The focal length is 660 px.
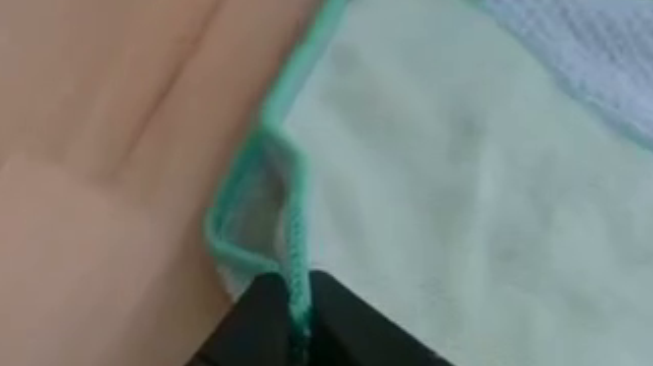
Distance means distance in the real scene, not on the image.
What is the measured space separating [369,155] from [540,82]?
0.333ft

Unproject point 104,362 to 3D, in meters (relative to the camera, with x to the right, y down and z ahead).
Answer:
(-0.042, 0.034, 0.119)

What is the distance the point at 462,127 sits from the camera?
0.680 feet

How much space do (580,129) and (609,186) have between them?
22mm

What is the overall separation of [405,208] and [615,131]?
0.415 ft

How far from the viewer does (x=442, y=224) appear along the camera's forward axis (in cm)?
18.3

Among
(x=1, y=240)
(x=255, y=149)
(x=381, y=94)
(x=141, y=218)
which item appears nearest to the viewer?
(x=1, y=240)

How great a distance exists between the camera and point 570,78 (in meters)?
0.270

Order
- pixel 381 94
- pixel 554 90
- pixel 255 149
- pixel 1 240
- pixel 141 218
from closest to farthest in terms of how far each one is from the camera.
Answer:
pixel 1 240
pixel 141 218
pixel 255 149
pixel 381 94
pixel 554 90

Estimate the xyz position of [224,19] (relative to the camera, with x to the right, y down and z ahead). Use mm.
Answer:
(-28, -44, 175)

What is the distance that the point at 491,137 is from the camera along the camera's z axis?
0.215 m

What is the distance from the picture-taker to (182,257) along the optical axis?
0.453 feet

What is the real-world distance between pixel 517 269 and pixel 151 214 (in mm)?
107

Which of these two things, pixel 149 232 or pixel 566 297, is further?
pixel 566 297

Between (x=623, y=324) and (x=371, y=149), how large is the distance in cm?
9.7

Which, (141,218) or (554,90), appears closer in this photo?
(141,218)

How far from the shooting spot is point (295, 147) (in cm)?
15.8

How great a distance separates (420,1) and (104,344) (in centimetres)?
15.8

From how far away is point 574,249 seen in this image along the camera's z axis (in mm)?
215

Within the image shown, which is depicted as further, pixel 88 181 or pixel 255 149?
pixel 255 149

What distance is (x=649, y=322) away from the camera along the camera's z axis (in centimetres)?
22.0

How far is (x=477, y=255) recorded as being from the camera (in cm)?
18.5

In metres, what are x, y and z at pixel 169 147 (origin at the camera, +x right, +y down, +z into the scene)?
(-0.036, -0.008, 0.147)
